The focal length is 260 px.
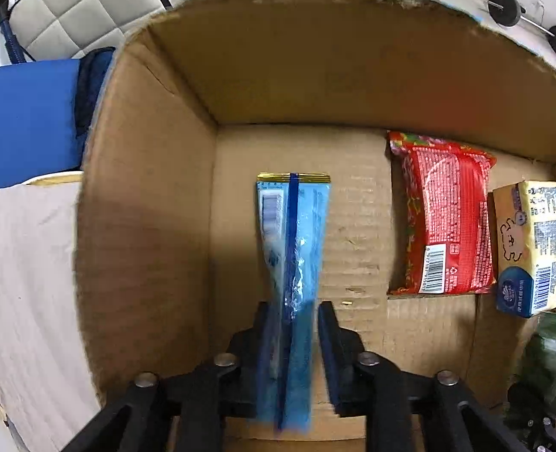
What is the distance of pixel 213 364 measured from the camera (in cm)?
7.1

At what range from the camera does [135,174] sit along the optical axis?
9.0 cm

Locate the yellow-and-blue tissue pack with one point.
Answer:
(535,245)

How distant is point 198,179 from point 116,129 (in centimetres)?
7.1

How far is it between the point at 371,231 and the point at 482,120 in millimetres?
106

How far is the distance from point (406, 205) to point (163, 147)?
14.3 centimetres

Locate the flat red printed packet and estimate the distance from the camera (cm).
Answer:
(445, 215), 12.9 cm

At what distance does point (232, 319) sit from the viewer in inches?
6.34

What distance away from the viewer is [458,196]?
0.415ft

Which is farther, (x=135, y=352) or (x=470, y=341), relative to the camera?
(x=470, y=341)

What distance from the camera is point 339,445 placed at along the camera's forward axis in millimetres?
141

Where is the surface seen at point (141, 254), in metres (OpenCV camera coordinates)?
(-0.055, 0.011, 0.094)

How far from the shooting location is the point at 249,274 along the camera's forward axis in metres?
0.161

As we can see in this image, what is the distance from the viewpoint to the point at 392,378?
0.060m

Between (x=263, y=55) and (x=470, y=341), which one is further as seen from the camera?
(x=470, y=341)

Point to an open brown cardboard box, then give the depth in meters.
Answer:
(299, 78), 0.112 meters

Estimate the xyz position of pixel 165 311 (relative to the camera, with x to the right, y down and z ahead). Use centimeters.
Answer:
(-5.3, 3.9, 11.0)

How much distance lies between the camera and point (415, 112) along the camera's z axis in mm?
130

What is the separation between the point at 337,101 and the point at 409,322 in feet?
0.481
